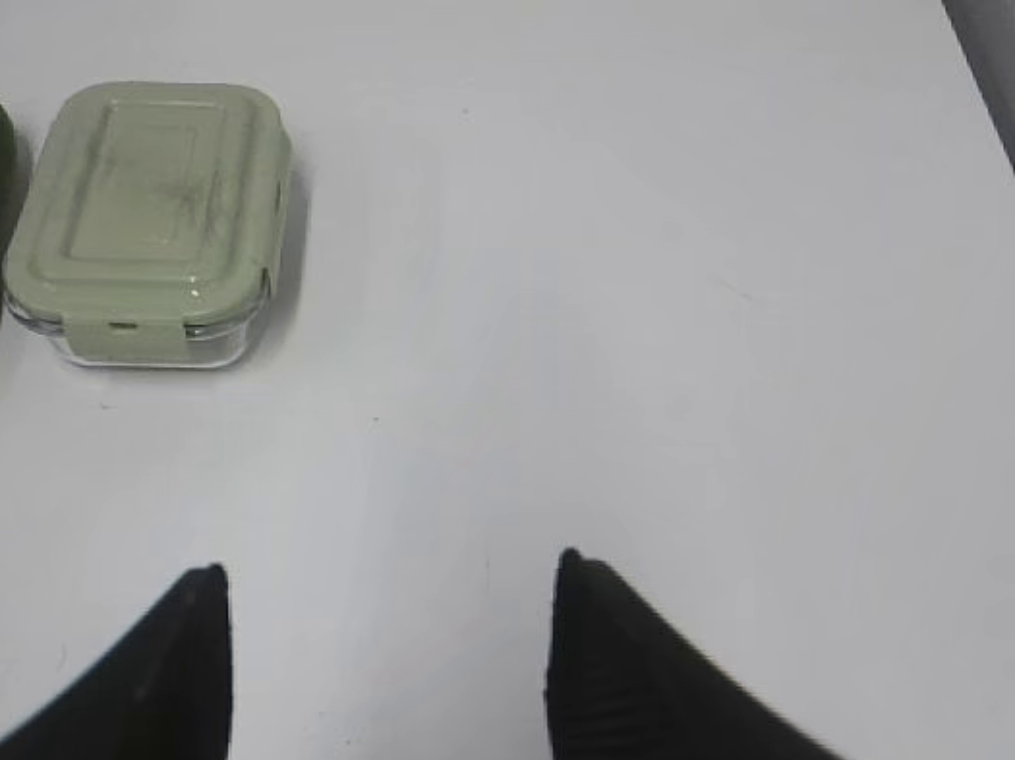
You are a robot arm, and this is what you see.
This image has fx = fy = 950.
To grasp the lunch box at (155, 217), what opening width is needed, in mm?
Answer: 106
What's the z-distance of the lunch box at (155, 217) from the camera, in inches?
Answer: 15.1
